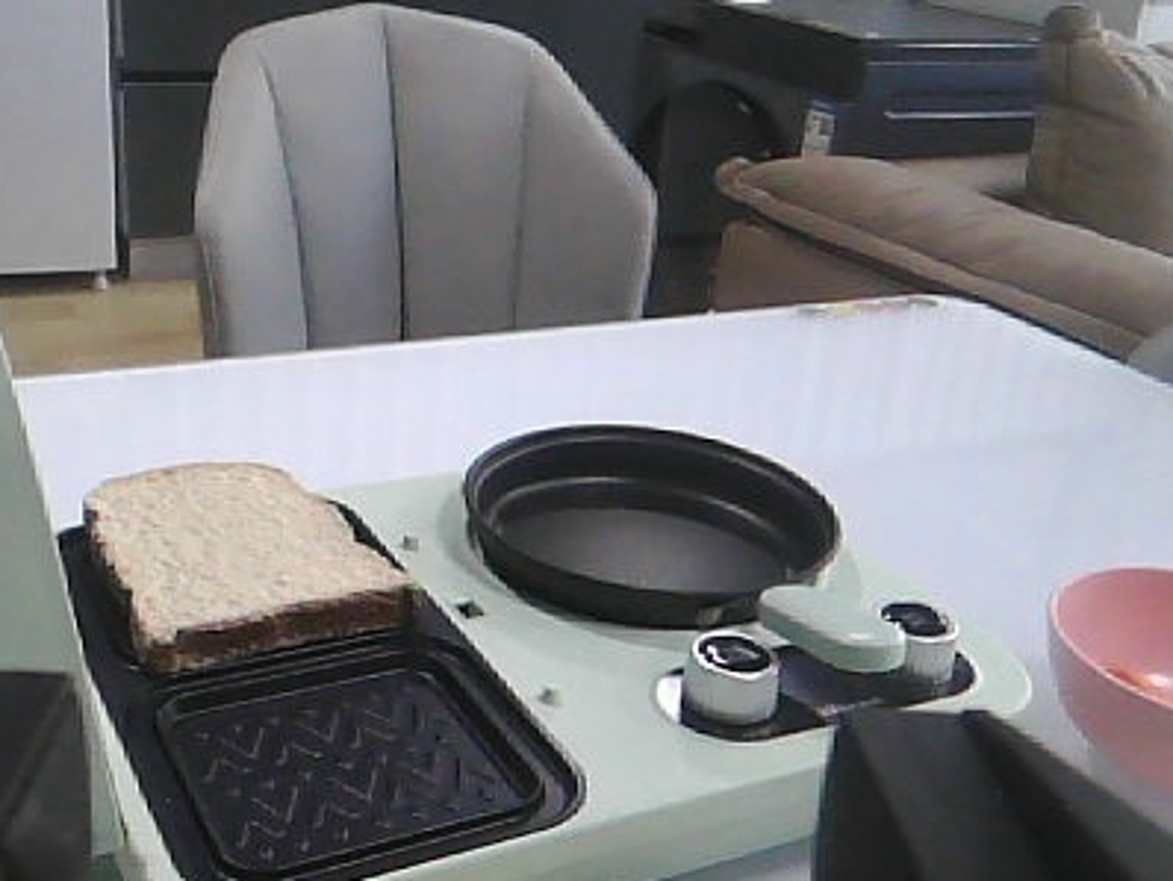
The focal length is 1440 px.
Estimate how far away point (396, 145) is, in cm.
150.9
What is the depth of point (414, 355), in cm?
101.2
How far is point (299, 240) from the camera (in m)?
1.45
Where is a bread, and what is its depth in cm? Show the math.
Location: (228, 561)
Edge pixels: (113, 581), (353, 530)
Apparent size = sqrt((353 - 113)**2 + (581 - 530)**2) = 245 px
Real size ~ 9.9 cm
Depth = focal length * real size / apparent size = 1440 * 9.9 / 245 = 58.2 cm
